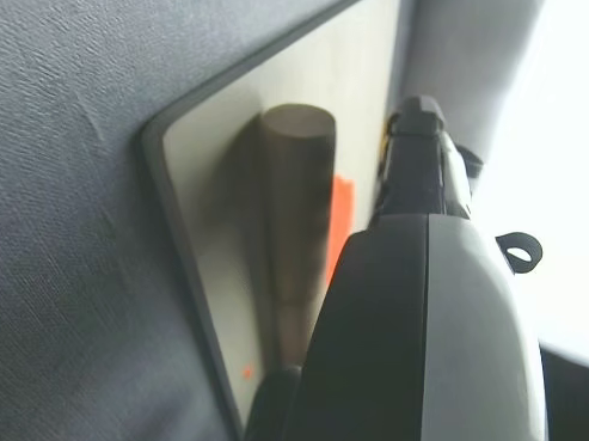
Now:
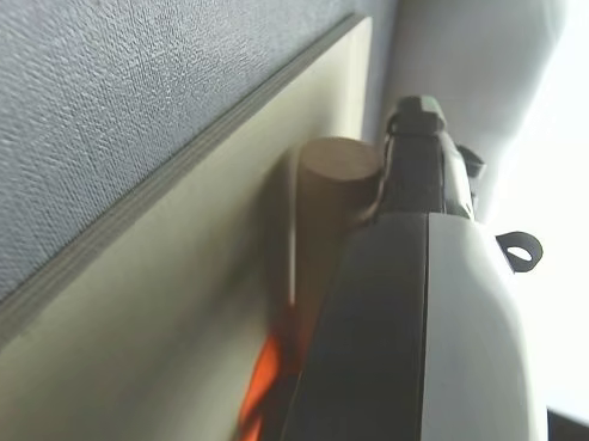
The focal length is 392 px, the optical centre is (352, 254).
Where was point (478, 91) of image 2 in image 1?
[480, 49]
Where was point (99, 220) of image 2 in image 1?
[278, 38]
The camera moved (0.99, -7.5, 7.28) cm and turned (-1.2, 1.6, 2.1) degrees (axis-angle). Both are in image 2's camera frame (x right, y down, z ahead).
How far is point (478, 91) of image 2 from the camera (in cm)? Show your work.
In image 1: (480, 49)
Lens distortion: small
With the camera's turn undone = (480, 49) rotated by (1.2, -1.6, -2.1) degrees = (462, 36)
Disparity in y = 36 - 91 = -55 px
Pixels from centre = 36 - 254 = -218 px
Depth = (focal length × move down - pixels from centre × move ahead) / disparity = (392 × (-7.5) - (-218) × 7.28) / (-55) = (-2940 - (-1587.04)) / (-55) = -1352.96 / (-55) = 24.6 cm
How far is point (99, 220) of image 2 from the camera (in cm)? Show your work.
In image 1: (278, 38)
Lens distortion: small
With the camera's turn undone = (278, 38) rotated by (1.2, -1.6, -2.1) degrees = (257, 29)
Disparity in y = 29 - 220 = -191 px
Pixels from centre = 29 - 254 = -225 px
Depth = (focal length × move down - pixels from centre × move ahead) / disparity = (392 × (-7.5) - (-225) × 7.28) / (-191) = (-2940 - (-1638)) / (-191) = -1302 / (-191) = 6.8 cm
